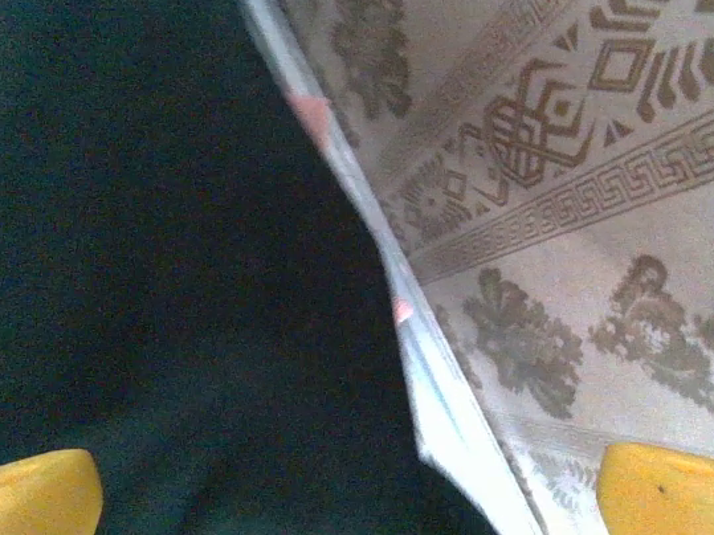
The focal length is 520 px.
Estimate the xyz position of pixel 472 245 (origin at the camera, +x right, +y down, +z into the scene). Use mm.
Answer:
(46, -9, 209)

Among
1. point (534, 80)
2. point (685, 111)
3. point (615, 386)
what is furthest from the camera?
point (615, 386)

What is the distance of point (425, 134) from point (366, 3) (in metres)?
0.057

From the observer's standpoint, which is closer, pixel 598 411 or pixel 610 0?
pixel 610 0

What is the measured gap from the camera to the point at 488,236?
0.196m

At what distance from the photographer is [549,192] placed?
0.157 metres

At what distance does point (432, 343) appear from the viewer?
0.275 m

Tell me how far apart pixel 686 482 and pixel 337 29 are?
219 millimetres

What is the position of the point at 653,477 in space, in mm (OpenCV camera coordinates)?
(45, 32, 79)

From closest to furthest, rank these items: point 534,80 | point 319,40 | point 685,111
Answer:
point 685,111 < point 534,80 < point 319,40

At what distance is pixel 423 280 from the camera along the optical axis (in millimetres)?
265

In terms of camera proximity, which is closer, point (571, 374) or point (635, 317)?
point (635, 317)

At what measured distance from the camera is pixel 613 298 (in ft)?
0.503

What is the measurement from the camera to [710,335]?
131 millimetres

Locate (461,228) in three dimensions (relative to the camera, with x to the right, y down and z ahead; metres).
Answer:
(0.042, -0.016, 0.210)

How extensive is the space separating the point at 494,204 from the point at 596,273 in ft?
0.144

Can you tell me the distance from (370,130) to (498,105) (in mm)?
95

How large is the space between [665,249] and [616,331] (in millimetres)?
37

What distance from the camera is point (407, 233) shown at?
25.7cm

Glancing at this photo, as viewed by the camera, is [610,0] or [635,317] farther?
[635,317]

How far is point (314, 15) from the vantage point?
248 mm

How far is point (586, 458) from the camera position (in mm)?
205

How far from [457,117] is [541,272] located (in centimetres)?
6.0
